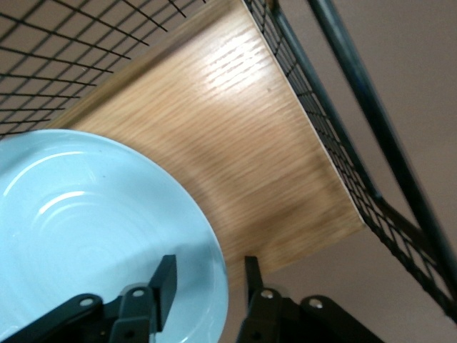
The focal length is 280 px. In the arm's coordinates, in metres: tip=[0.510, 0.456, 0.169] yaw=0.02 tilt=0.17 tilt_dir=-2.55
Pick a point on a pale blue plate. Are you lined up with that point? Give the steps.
Pale blue plate: pixel (93, 214)
Going straight down, the gripper lands at: (212, 271)
Offset right in the image: about -0.074 m
Offset up in the image: about 0.032 m
Image right, in the arm's axes = (cos(yaw), sin(yaw)) = (cos(0.02), sin(0.02)) = (1.000, 0.020)
Image up, in the arm's axes = (-sin(yaw), cos(yaw)) = (-0.020, 1.000)
Move = offset right * image right + offset up * image up = -0.074 * (1.000, 0.020) + 0.032 * (-0.020, 1.000) = (-0.075, 0.031) m
Target = tip + move = (0.510, 0.456) + (-0.075, 0.031) = (0.435, 0.487) m
Distance to move = sqrt((-0.075)^2 + 0.031^2) = 0.081 m
Lined up (within 0.02 m)? 0.081 >= 0.02, so no
